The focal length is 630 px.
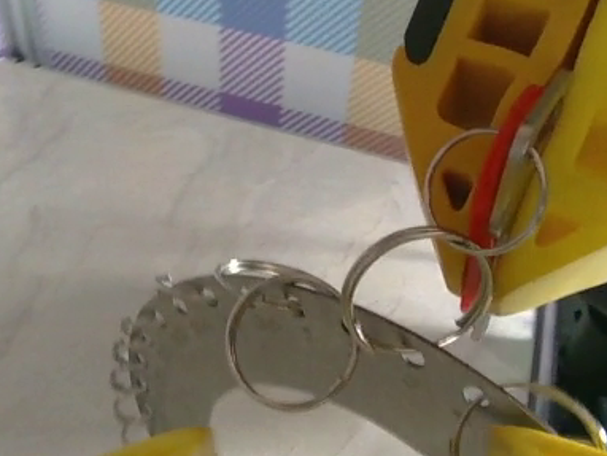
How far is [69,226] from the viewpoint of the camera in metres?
0.577

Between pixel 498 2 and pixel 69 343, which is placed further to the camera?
pixel 69 343

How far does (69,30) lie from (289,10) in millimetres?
332

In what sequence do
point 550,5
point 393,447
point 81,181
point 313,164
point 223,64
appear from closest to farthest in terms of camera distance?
point 550,5 → point 393,447 → point 81,181 → point 313,164 → point 223,64

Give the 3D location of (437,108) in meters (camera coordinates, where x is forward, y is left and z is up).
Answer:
(0.098, -0.021, 0.019)

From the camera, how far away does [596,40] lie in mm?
88

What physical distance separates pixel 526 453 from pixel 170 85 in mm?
845

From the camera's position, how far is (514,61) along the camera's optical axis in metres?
0.093

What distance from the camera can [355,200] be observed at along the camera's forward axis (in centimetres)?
63.9

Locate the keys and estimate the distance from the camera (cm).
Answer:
[514,153], 8.5 cm

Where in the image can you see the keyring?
[350, 296]

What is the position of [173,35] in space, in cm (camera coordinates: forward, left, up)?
(82.0, 16.7, 24.9)

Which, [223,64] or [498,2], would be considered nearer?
[498,2]

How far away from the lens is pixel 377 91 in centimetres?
75.6

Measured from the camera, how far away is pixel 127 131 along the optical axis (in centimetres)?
71.4

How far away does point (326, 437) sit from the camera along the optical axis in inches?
16.54

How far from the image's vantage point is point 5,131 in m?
0.698

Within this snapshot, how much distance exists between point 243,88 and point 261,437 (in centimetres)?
52.2

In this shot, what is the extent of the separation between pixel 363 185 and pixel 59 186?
30.4 cm
